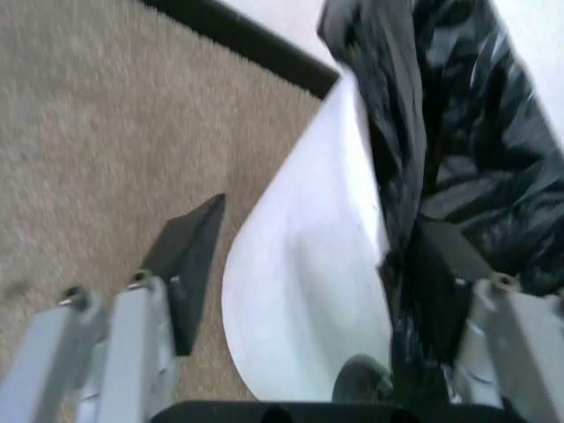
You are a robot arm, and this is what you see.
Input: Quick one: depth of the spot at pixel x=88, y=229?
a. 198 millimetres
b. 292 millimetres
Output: b. 292 millimetres
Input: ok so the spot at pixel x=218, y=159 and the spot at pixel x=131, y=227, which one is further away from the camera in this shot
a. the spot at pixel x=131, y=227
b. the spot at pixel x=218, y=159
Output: b. the spot at pixel x=218, y=159
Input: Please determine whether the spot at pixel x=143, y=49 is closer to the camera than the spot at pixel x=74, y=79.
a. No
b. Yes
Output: a. No
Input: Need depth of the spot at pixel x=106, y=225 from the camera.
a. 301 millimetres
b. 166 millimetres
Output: a. 301 millimetres
